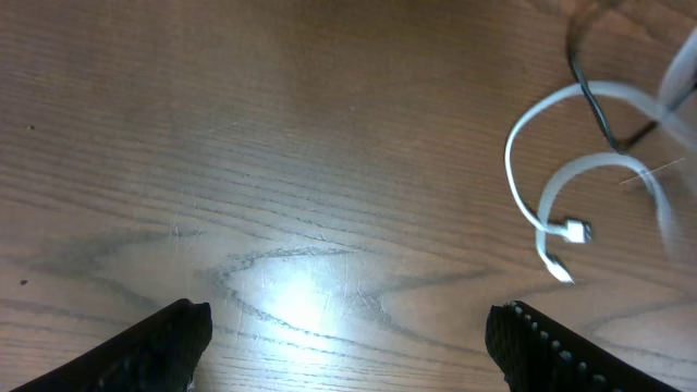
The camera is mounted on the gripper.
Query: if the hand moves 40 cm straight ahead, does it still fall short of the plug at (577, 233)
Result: No.
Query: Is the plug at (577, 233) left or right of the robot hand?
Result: Right.
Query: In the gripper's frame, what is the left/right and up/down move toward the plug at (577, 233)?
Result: 17.7 cm right, 7.4 cm down.
